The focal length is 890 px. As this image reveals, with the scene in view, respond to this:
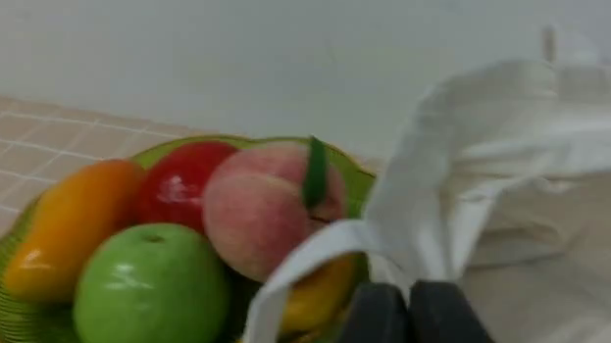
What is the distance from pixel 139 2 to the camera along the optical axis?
0.728m

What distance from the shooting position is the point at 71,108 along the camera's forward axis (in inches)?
33.09

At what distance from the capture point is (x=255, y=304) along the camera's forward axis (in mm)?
438

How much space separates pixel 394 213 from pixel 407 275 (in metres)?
0.037

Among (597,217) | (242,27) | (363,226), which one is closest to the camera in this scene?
(363,226)

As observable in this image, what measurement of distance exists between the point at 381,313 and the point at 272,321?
1.145 ft

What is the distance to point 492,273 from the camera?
1.848ft

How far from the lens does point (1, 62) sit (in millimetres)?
842

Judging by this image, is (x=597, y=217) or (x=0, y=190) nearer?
(x=597, y=217)

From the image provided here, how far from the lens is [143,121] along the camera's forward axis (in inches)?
31.62

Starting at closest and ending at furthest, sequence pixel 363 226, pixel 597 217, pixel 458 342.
1. pixel 458 342
2. pixel 363 226
3. pixel 597 217

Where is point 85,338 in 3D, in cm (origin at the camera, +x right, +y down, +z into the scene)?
(-11.8, 9.0, 50.1)

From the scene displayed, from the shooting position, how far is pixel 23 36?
81.1cm

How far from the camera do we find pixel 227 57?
71.8 cm

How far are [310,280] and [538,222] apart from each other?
15.3 centimetres

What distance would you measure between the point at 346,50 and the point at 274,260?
0.766ft

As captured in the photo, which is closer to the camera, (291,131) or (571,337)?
(571,337)

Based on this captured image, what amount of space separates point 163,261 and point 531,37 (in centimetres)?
28.6

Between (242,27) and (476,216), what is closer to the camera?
(476,216)

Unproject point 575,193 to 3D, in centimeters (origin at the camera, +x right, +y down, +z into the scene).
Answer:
(16.2, 1.4, 52.4)

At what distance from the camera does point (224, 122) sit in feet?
2.484

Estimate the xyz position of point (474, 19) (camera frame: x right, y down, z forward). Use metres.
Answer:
(0.116, -0.105, 0.601)

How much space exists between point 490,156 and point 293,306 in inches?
5.53
